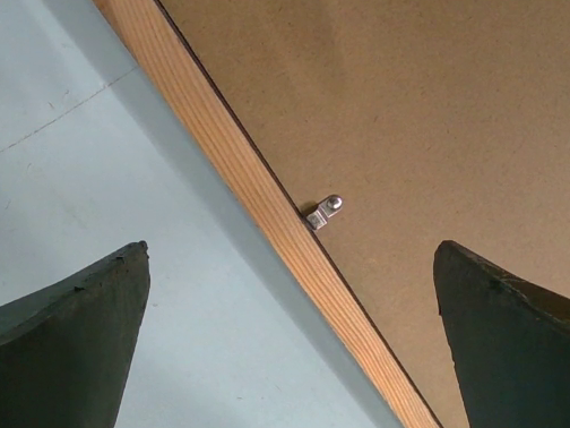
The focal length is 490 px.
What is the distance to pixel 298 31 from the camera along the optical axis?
0.166 m

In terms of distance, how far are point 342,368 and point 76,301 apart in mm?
179

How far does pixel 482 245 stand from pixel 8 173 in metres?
0.201

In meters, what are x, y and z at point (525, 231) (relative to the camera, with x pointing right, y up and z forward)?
(0.114, -0.008, 0.229)

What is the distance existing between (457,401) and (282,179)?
0.180m

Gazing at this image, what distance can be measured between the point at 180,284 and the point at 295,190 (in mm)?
65

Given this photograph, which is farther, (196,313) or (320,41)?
(196,313)

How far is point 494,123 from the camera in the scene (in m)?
0.197

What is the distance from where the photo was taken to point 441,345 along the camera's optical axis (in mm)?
256

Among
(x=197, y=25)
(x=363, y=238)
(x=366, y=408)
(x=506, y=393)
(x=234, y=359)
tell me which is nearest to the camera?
(x=506, y=393)

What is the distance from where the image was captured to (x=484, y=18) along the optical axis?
175 mm

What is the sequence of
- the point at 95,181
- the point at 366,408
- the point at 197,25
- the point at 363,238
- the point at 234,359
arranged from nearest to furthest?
the point at 197,25 → the point at 95,181 → the point at 363,238 → the point at 234,359 → the point at 366,408

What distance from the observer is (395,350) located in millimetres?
252

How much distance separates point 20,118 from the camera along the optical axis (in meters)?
0.167

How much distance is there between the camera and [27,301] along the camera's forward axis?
99 mm

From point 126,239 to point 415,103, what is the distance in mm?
127

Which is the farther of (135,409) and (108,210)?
(135,409)

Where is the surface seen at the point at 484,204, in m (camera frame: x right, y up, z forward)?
(0.090, 0.004, 0.217)

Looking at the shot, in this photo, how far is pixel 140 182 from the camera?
0.186 m

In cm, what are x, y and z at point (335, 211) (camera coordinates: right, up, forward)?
(2.1, 0.1, 20.5)

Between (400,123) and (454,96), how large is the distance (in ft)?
0.077

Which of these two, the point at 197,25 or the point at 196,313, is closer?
the point at 197,25

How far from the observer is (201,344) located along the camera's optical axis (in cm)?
22.9
